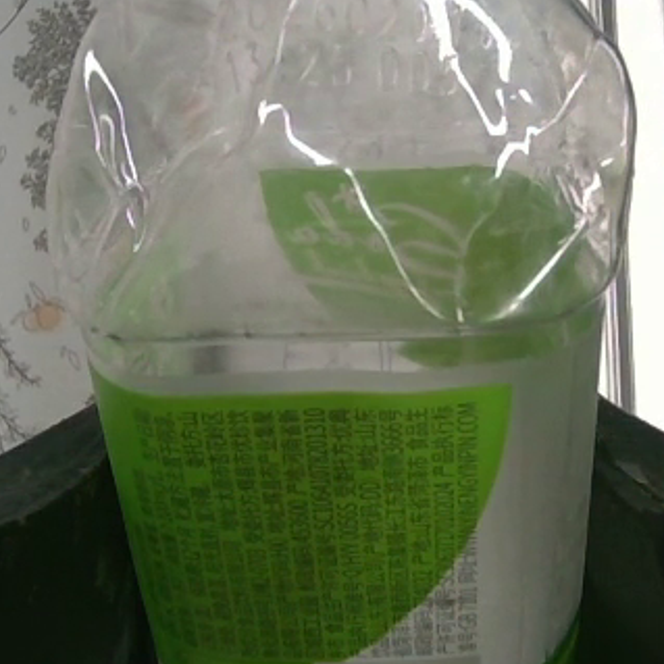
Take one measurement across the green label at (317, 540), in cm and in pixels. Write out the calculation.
Physical span ≈ 3.4 cm
Opposite edges: (129, 535), (466, 545)
Span in pixels = √((466 − 129)² + (545 − 535)²) = 337 px
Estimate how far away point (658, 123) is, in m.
0.328
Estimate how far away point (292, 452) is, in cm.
7.2
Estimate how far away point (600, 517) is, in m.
0.084
